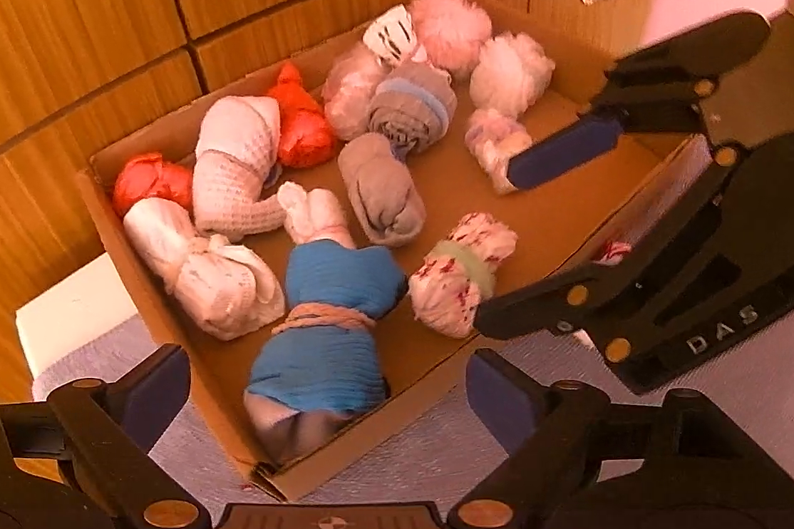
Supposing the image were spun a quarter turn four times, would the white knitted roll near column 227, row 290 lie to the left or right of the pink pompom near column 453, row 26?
left
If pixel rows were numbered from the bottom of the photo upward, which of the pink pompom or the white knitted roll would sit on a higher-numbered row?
the pink pompom
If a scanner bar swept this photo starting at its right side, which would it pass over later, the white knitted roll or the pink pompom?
the white knitted roll
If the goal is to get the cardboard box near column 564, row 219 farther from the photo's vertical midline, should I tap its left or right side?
left
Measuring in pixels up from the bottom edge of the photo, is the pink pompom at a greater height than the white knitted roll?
yes
